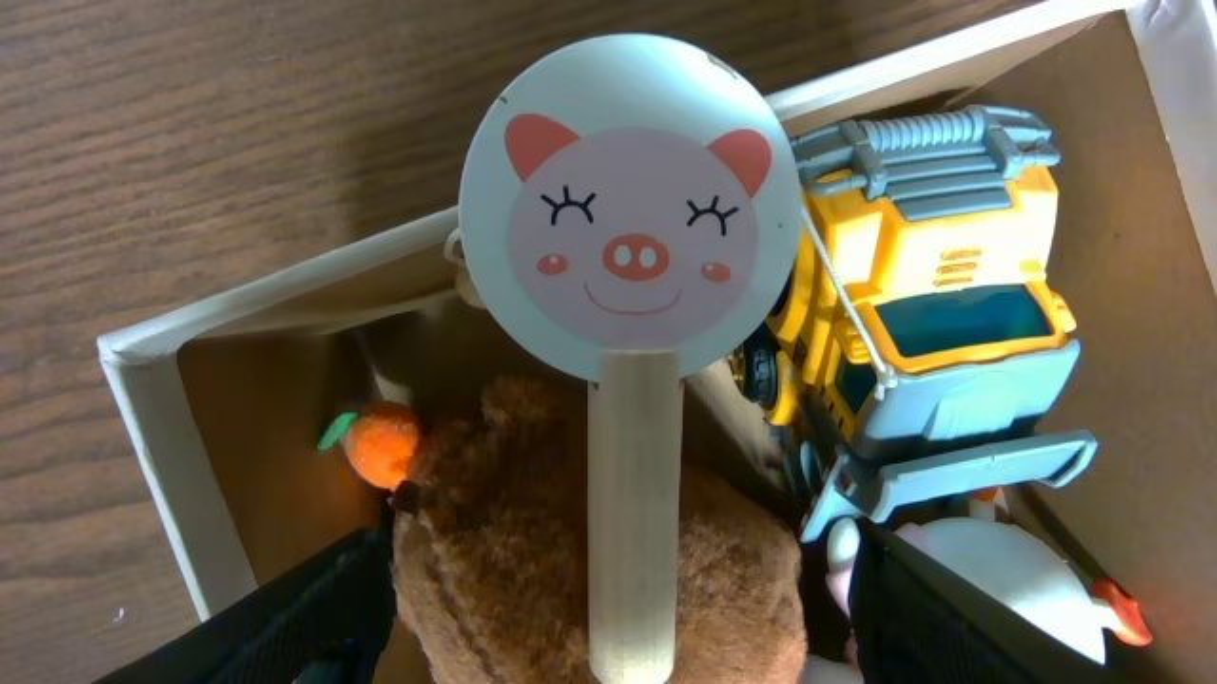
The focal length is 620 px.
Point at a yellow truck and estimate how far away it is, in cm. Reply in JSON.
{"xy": [909, 354], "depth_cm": 11.7}
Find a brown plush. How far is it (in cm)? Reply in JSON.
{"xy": [491, 529], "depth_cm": 12.9}
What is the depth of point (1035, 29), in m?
0.104
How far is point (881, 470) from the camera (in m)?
0.126
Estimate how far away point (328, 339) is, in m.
0.169
